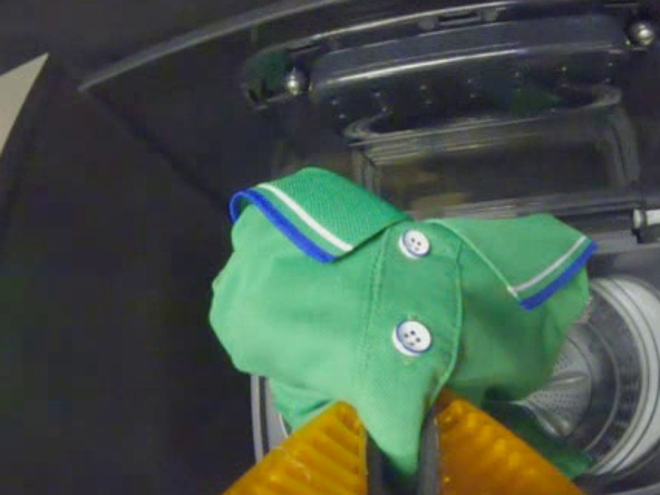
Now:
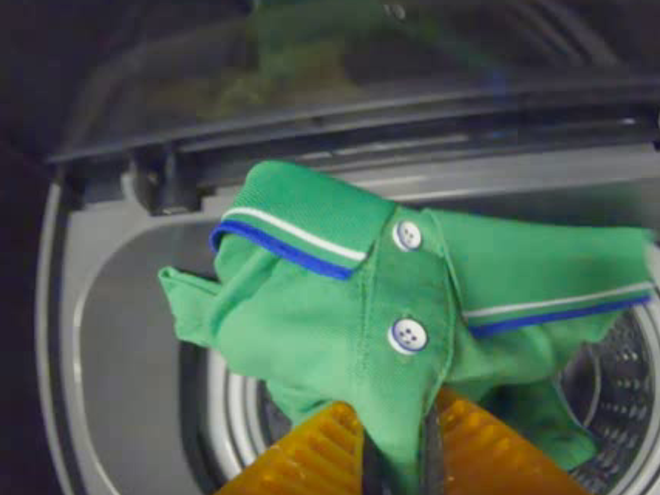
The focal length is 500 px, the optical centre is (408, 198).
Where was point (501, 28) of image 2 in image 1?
[544, 182]
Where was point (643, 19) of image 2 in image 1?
[619, 173]
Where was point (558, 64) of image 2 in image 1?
[574, 195]
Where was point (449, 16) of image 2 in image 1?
[518, 178]
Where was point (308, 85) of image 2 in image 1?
[441, 206]
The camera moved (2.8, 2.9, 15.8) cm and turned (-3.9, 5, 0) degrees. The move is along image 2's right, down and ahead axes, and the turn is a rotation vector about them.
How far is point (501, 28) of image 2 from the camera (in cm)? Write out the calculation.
Match in image 1: (544, 182)
Lens distortion: too large to triangulate
Estimated depth ≈ 14.6 cm
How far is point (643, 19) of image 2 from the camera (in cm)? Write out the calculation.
Match in image 1: (619, 173)
Lens distortion: too large to triangulate
Estimated depth ≈ 13.8 cm
